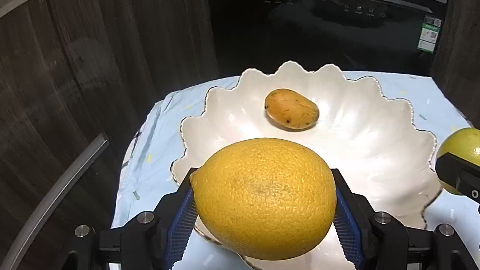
Q1. In the picture, would the white scalloped bowl at pixel <376, 154> be moved right or left to get to the small mango?
A1. Left.

Q2. The white scalloped bowl at pixel <376, 154> is fixed. To meet it, should the large yellow citrus fruit at pixel <264, 198> go farther from the camera or closer to the camera? Reply with one of those two words.
A2. Farther.

Q3. To end up at the large yellow citrus fruit at pixel <264, 198>, should the white scalloped bowl at pixel <376, 154> be nudged left or right?
A3. Left.

